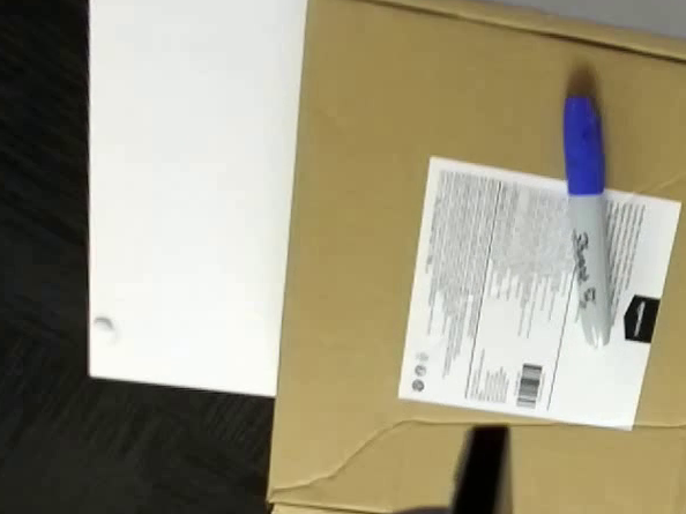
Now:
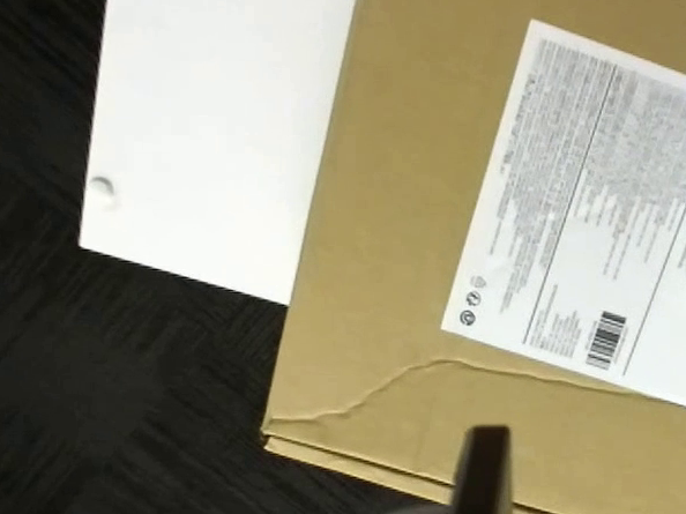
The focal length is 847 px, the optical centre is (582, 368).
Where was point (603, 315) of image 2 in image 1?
[524, 367]
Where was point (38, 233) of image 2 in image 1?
[13, 359]
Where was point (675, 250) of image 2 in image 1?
[570, 309]
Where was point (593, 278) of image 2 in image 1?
[511, 340]
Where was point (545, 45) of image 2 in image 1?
[444, 174]
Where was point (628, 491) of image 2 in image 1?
[567, 501]
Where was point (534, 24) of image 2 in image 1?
[433, 160]
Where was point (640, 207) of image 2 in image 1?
[538, 281]
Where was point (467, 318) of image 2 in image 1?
[417, 385]
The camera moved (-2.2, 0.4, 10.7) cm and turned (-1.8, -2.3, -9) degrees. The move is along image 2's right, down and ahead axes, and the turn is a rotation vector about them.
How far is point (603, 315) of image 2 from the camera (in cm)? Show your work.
In image 1: (524, 367)
Lens distortion: small
Corrected for the turn = (524, 367) rotated by (1.8, 2.3, 9) degrees = (561, 334)
Disparity in x = 561 − 603 = -42 px
Pixels from centre = 561 − 582 = -21 px
Depth = (focal length × move right − pixels from centre × move ahead) / disparity = (847 × (-2.2) − (-21) × 10.7) / (-42) = (-1863.4 − (-224.7)) / (-42) = -1638.7 / (-42) = 39.0 cm
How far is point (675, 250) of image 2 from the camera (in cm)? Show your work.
In image 1: (570, 309)
Lens distortion: small
Corrected for the turn = (570, 309) rotated by (1.8, 2.3, 9) degrees = (615, 284)
Disparity in x = 615 − 675 = -60 px
Pixels from centre = 615 − 582 = 33 px
Depth = (focal length × move right − pixels from centre × move ahead) / disparity = (847 × (-2.2) − 33 × 10.7) / (-60) = (-1863.4 − 353.1) / (-60) = -2216.5 / (-60) = 36.9 cm
